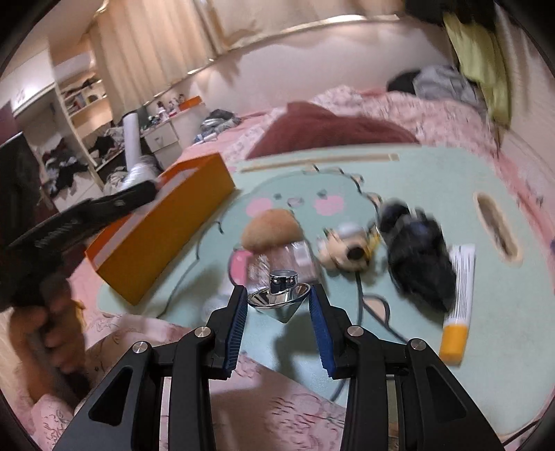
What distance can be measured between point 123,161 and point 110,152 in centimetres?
18.0

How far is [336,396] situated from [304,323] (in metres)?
0.057

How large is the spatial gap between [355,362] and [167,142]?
66.79 inches

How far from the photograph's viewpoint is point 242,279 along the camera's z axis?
7.49 inches

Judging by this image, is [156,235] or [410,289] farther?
[156,235]

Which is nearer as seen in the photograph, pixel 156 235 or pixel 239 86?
pixel 156 235

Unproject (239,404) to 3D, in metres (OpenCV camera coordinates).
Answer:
(-0.020, 0.091, 0.088)

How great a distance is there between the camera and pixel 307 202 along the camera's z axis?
24.6 cm

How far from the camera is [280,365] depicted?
0.121 metres

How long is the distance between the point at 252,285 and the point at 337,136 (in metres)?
0.304

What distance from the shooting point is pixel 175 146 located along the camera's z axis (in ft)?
4.378

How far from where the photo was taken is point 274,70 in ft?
3.576

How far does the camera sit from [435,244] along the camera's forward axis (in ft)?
0.344

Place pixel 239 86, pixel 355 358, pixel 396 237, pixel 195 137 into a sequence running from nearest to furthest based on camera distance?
pixel 355 358 < pixel 396 237 < pixel 239 86 < pixel 195 137

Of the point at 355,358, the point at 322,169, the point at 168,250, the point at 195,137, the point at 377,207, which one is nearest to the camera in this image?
the point at 355,358

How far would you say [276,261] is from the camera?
164 millimetres

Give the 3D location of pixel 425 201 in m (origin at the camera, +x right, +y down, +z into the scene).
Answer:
(0.158, -0.038, 0.185)

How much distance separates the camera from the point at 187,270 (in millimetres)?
224

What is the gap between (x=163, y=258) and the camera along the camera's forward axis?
236mm

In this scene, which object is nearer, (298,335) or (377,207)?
(298,335)

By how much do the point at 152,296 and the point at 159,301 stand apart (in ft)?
0.058

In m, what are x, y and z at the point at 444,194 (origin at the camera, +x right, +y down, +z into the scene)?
(0.188, -0.048, 0.182)

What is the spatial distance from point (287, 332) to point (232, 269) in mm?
89
